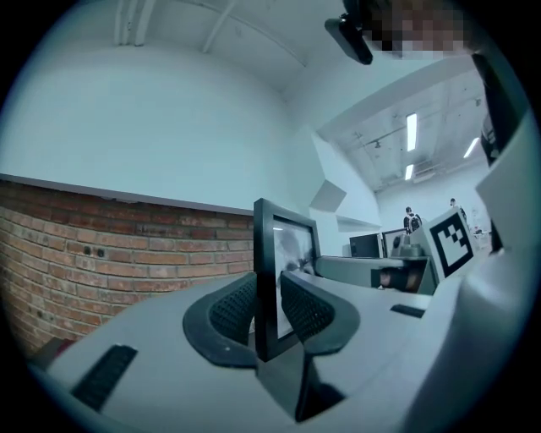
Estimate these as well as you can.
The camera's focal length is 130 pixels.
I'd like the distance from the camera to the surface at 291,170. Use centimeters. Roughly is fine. 91 cm
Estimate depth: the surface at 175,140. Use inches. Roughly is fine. 17 in
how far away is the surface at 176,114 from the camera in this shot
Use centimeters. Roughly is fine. 46 cm
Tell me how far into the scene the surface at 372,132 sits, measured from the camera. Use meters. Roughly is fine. 1.80 m
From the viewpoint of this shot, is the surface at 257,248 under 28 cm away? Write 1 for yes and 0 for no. 1
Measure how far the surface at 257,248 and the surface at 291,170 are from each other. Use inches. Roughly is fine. 35 in
